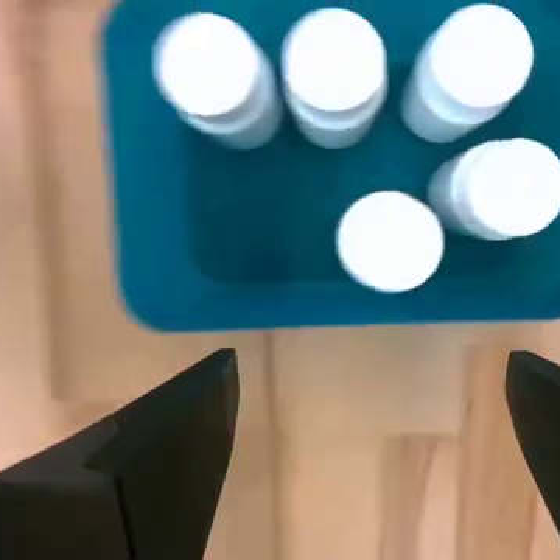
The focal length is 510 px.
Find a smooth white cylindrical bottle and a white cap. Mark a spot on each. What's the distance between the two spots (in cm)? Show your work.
Smooth white cylindrical bottle: pixel (212, 70), depth ≈ 17.7 cm
White cap: pixel (389, 238), depth ≈ 18.6 cm
Gap in the image plane ≈ 8.6 cm
Depth gap = 18.6 − 17.7 = 0.9 cm
Total distance = √(gap in the image plane² + depth gap²) = √(8.6² + 0.9²) = 8.6 cm
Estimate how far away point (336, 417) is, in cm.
27.0
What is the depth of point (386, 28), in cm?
24.4
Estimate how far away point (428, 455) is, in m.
0.273
